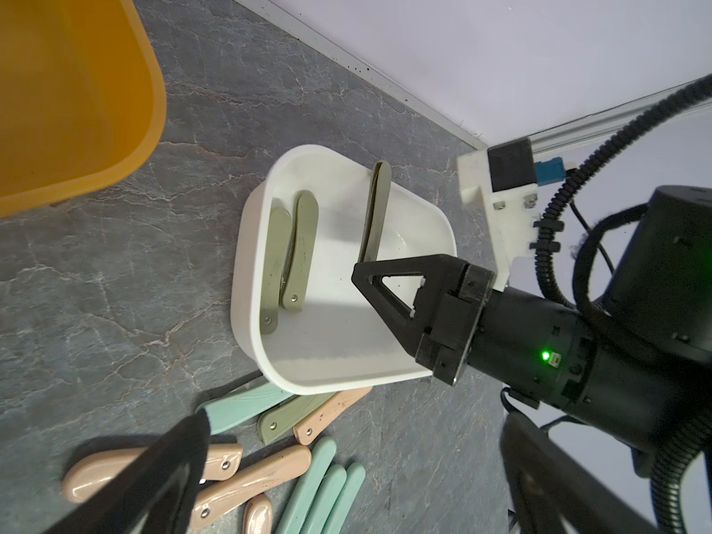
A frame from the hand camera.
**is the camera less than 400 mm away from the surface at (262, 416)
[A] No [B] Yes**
B

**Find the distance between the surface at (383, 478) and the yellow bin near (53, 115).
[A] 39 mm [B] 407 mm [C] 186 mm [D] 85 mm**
B

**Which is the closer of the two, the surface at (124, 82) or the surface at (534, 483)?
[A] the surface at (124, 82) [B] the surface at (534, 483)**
B

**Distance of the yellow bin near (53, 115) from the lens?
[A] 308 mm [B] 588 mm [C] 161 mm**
C

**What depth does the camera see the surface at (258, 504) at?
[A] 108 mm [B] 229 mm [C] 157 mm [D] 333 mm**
B

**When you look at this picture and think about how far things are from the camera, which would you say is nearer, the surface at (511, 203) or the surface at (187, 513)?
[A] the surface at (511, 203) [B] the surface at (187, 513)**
B

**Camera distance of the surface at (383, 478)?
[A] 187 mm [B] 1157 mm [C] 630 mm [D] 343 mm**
D

